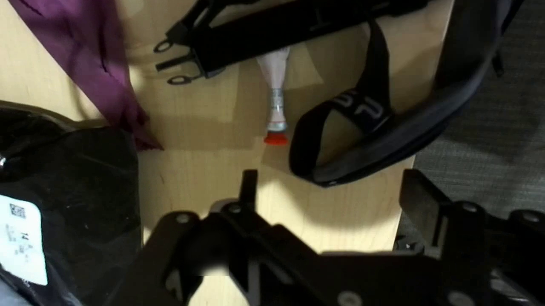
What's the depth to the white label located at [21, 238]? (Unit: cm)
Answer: Roughly 25 cm from the viewpoint.
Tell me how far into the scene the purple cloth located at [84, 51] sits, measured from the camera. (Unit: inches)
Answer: Looks like 9 in.
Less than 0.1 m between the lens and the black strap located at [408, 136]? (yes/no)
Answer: no
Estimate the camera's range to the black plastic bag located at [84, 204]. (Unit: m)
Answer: Approximately 0.24 m.
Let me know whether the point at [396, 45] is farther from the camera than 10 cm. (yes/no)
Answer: yes
